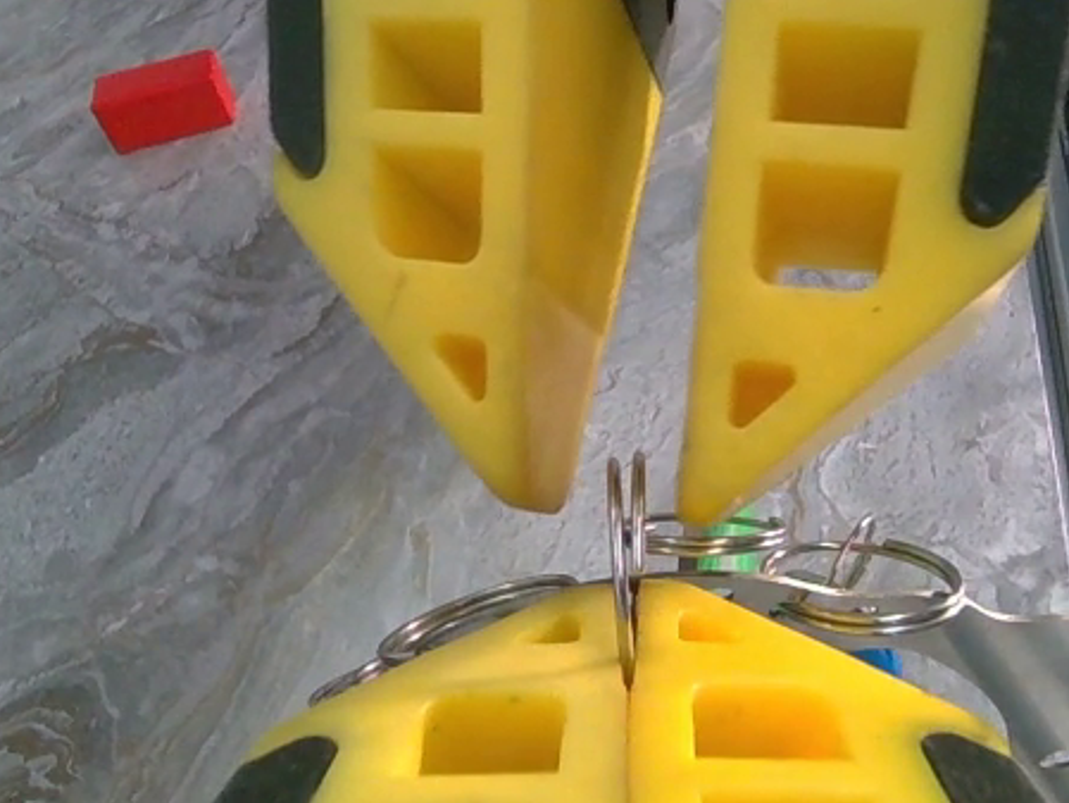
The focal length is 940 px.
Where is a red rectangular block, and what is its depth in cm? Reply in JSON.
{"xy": [155, 103], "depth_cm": 45.8}
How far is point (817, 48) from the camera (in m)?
0.07
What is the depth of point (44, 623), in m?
0.29
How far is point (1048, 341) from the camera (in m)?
0.33
